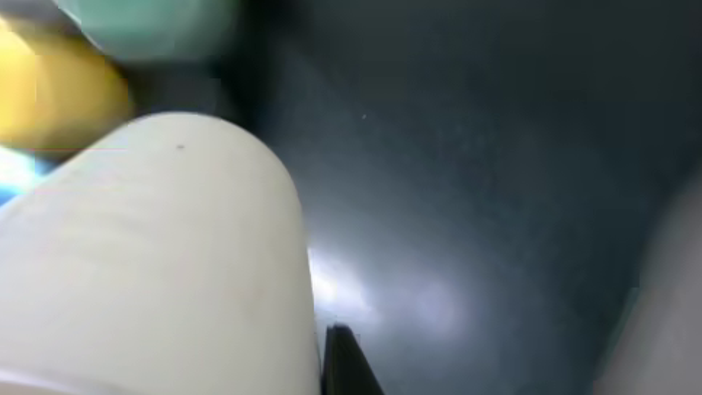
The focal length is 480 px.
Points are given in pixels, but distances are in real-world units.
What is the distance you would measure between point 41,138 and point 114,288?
0.767 ft

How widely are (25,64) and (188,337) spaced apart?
23.8 centimetres

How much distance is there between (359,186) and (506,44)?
4.43 inches

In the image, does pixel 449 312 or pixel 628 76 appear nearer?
pixel 628 76

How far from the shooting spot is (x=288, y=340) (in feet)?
0.25

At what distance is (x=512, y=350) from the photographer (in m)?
0.29

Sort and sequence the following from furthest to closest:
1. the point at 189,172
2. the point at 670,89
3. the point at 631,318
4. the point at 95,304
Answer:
1. the point at 631,318
2. the point at 670,89
3. the point at 189,172
4. the point at 95,304

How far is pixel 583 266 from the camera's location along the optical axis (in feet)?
0.89

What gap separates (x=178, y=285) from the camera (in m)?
0.07

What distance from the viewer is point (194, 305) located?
65mm

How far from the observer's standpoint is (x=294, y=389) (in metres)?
0.07

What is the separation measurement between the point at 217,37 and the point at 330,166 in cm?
9.9

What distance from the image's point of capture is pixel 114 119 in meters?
0.27

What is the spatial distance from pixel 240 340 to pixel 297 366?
1.3cm

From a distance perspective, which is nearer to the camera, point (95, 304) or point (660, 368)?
point (95, 304)

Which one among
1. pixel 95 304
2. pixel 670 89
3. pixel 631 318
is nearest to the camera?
pixel 95 304

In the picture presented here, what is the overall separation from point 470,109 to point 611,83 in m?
0.07

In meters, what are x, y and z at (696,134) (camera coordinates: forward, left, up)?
(0.249, -0.171, 0.032)

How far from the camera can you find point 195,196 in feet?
0.29

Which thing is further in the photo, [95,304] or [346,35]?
[346,35]

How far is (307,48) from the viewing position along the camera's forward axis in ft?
0.92

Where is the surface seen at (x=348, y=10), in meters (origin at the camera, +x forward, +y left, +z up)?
(0.272, 0.002, 0.108)

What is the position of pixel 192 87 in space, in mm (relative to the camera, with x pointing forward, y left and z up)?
(260, 90, 62)
